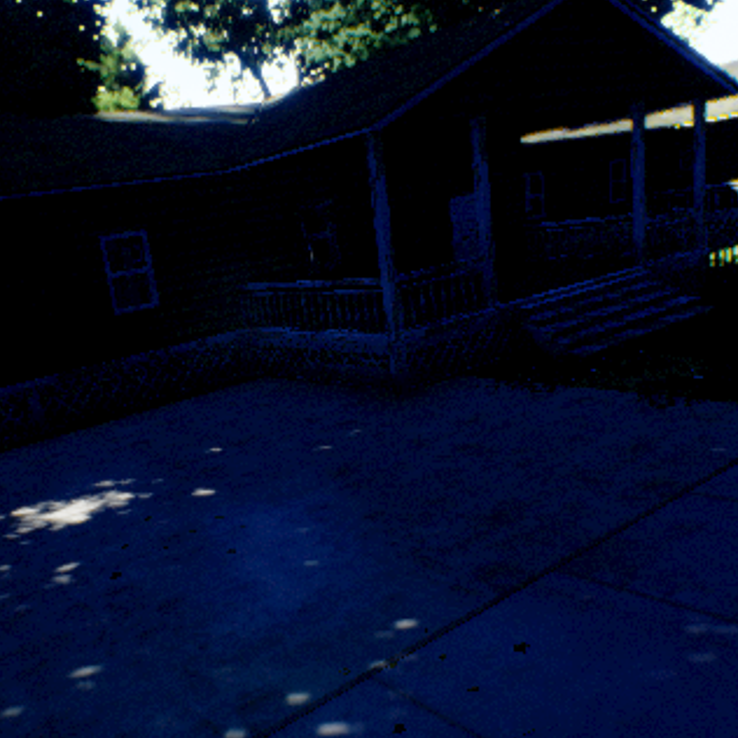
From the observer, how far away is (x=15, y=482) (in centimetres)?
1089

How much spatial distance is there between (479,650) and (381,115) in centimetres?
856

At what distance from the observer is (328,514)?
329 inches

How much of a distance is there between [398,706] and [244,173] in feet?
44.9

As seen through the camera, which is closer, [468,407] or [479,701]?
[479,701]

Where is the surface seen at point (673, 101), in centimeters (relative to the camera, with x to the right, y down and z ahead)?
(671, -600, 1869)

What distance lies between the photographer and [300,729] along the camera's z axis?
479 centimetres

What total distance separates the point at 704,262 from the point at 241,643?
16976mm

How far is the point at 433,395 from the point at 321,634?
7.49 m

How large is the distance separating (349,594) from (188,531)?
258 centimetres

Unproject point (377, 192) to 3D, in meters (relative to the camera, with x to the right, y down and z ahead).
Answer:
(0.05, -2.87, 12.64)

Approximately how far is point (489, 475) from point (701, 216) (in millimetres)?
12934

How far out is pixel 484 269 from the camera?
14541 millimetres

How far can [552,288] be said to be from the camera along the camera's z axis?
55.6ft

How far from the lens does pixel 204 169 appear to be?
1445cm

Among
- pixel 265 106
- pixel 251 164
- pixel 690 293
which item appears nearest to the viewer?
pixel 251 164

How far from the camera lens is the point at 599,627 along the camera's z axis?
5.70 meters

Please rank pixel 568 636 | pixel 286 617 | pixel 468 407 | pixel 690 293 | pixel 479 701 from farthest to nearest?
pixel 690 293 → pixel 468 407 → pixel 286 617 → pixel 568 636 → pixel 479 701

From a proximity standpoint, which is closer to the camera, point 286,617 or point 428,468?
point 286,617

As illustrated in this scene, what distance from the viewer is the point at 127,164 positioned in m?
14.4

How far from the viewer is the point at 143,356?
49.6 feet

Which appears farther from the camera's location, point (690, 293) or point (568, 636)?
point (690, 293)

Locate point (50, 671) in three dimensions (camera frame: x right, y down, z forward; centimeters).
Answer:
(-262, 248, 567)
